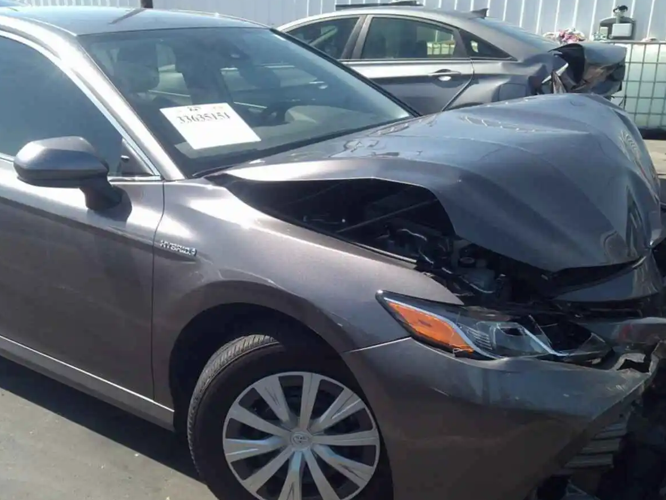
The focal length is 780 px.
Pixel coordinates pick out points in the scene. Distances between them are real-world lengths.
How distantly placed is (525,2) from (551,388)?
12043 millimetres

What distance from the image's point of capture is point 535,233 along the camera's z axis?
2.44m

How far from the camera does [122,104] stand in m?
2.92

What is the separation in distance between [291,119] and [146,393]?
1.33 m

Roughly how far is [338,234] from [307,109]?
1169 mm

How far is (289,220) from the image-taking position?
2.56 m

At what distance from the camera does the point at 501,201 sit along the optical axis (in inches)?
96.3

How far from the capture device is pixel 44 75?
10.4 feet

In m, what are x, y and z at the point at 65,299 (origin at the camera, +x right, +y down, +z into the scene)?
(-1.06, 0.20, 3.01)

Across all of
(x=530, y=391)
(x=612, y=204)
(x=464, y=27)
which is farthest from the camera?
(x=464, y=27)

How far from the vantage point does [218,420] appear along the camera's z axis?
8.67 ft

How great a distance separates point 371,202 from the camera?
2751mm

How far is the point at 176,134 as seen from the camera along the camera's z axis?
9.59ft

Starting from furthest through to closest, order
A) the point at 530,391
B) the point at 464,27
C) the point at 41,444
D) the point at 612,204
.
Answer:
the point at 464,27, the point at 41,444, the point at 612,204, the point at 530,391

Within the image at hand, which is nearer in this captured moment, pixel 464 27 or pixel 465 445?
pixel 465 445

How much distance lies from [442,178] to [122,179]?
3.91 ft

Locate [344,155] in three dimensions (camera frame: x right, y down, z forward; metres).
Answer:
(0.04, -0.31, 2.66)

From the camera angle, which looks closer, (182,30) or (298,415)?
(298,415)

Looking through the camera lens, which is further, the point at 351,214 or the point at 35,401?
the point at 35,401

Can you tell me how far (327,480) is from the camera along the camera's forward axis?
8.39 feet

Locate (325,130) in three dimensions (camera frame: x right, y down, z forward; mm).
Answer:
(-35, -508, 3390)

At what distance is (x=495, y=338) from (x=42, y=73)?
2145 millimetres

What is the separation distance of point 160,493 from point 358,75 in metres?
2.34
